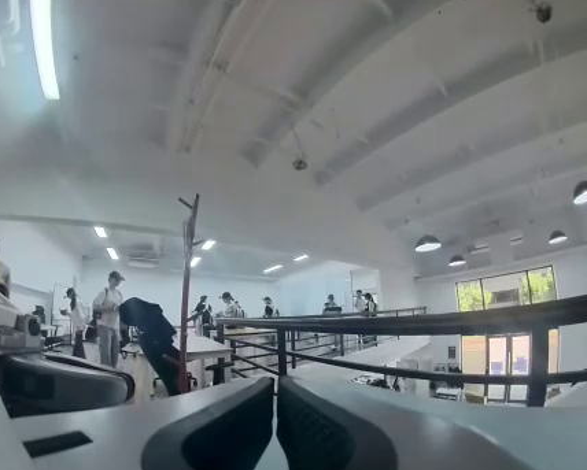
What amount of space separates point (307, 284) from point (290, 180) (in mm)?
2795

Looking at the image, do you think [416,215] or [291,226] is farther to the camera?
[416,215]

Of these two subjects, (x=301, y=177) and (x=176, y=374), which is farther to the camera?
(x=301, y=177)

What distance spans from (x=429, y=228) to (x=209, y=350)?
6112 millimetres

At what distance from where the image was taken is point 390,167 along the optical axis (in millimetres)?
4131

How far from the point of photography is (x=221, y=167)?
11.439 feet

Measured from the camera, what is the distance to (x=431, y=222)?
516.5cm

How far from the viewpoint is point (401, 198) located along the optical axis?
476.5cm

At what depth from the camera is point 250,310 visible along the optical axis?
197.62 inches

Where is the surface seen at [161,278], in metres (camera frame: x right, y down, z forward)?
(-3.606, 1.082, 4.915)

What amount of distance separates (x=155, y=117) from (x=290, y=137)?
6.780 feet

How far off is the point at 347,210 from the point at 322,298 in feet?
7.823

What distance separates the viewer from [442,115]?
9.371 feet

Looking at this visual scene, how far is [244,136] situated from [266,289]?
369.9cm

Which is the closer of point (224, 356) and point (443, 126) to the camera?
point (224, 356)

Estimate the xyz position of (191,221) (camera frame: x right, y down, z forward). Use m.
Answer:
(-0.555, -0.089, 1.070)

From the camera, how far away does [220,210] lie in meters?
3.348

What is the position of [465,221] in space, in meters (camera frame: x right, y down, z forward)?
(4.535, -0.544, 4.740)

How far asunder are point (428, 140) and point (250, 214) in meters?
3.467

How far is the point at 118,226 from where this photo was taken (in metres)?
2.363

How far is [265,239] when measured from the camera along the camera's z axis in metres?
3.741

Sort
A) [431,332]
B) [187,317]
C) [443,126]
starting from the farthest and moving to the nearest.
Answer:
[443,126] → [187,317] → [431,332]

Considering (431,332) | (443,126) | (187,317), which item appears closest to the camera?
(431,332)
